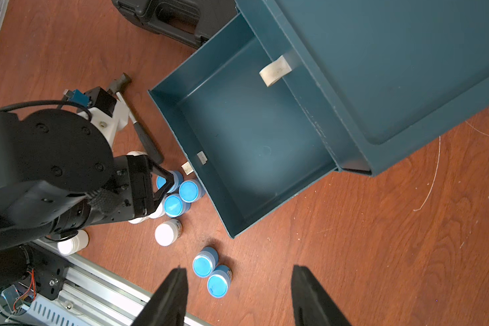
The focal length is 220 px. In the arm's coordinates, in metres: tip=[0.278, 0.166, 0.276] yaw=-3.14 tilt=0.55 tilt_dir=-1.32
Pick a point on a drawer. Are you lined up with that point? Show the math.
Drawer: pixel (244, 137)
Going straight down, the gripper lands at: (267, 205)
Offset right in the image ≈ -0.036 m
Offset up in the image ≈ 0.091 m
Image right, in the arm's axes = (cos(yaw), sin(yaw)) = (cos(-3.14), sin(-3.14)) = (-1.000, -0.002)
Image up, in the arm's axes = (-sin(yaw), cos(yaw)) = (0.002, -1.000)
Move = offset right · image right + offset up · image up = -0.036 · (-1.000, -0.002) + 0.091 · (0.002, -1.000) = (0.036, -0.091) m
Goal = tip + move = (0.278, 0.166) + (0.036, -0.091) = (0.314, 0.075) m
Length of the move = √(0.036² + (-0.091)²) = 0.098 m
Lined up (within 0.02 m)? 0.098 ≥ 0.02, so no
